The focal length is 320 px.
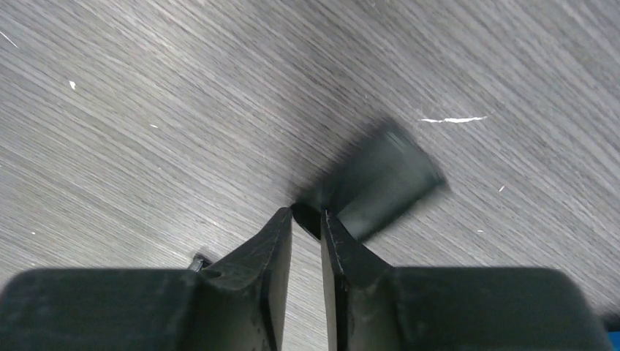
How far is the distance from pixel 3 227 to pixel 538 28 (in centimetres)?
28.3

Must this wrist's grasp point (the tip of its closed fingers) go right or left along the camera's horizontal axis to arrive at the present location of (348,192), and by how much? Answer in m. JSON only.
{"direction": "right", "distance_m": 0.020}

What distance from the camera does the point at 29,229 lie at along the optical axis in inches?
7.24

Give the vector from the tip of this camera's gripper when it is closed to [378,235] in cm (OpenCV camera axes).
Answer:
(3.7, 1.3, 1.1)

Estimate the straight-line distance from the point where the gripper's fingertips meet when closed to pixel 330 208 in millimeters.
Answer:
13

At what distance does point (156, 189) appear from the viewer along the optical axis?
159mm

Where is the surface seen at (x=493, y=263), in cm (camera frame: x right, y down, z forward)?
(9.4, 4.5, 16.3)

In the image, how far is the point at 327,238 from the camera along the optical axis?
0.108m

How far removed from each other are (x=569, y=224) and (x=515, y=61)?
0.087 m

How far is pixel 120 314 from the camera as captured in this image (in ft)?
0.102

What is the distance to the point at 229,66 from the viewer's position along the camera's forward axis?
0.124 metres

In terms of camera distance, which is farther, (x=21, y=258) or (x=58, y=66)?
(x=21, y=258)

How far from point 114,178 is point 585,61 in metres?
0.207

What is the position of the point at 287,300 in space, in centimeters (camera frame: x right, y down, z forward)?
(-1.5, 7.6, 19.4)

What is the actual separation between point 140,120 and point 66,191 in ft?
0.224

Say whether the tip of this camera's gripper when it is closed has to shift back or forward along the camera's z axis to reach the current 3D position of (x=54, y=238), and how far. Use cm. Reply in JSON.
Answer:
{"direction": "forward", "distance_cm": 3.6}

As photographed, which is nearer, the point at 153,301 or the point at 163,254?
the point at 153,301

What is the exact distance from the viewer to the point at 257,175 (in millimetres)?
149

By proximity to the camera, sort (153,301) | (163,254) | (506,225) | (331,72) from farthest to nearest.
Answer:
(163,254), (506,225), (331,72), (153,301)

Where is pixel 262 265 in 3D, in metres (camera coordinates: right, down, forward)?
(-0.012, 0.022, 0.077)

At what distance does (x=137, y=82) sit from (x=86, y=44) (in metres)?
0.022

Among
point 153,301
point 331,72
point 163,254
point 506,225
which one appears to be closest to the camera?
point 153,301

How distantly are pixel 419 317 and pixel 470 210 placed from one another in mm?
133

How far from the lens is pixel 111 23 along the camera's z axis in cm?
11.9

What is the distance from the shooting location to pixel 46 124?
0.478ft

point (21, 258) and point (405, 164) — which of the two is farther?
point (21, 258)

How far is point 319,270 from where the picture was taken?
0.178 metres
